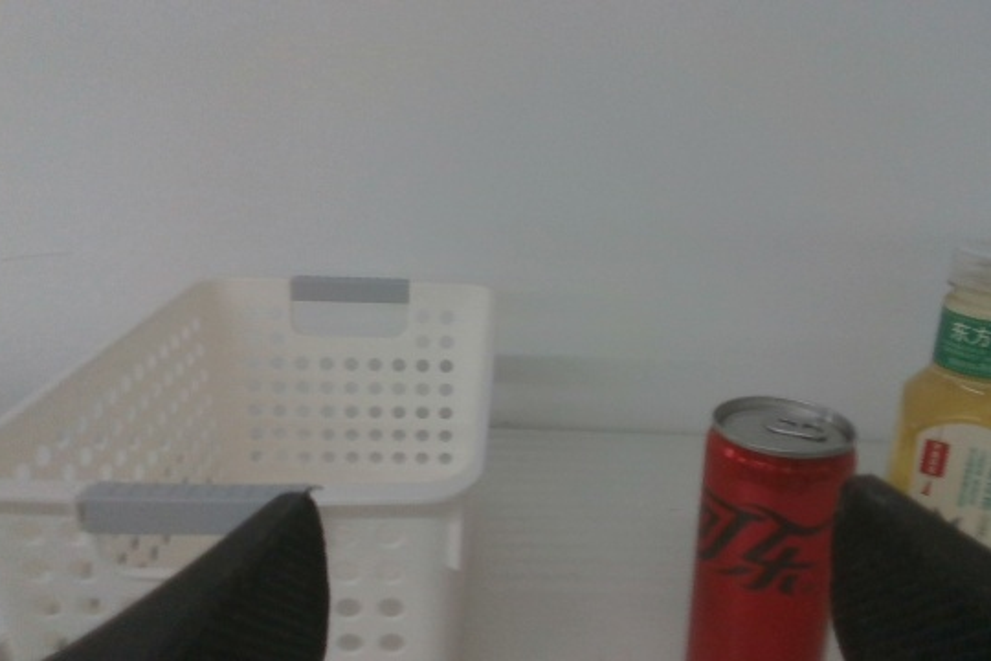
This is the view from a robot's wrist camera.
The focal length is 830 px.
[request] Would denying that the tea bottle @ (x=969, y=423) is to the right of the can @ (x=771, y=529) be a mistake?
[reply] Yes
[request] Two claims: the can @ (x=771, y=529) is to the left of the tea bottle @ (x=969, y=423), or the can @ (x=771, y=529) is to the right of the tea bottle @ (x=969, y=423), from the camera's view. Which direction appears in the true claim: right or left?
[reply] Left
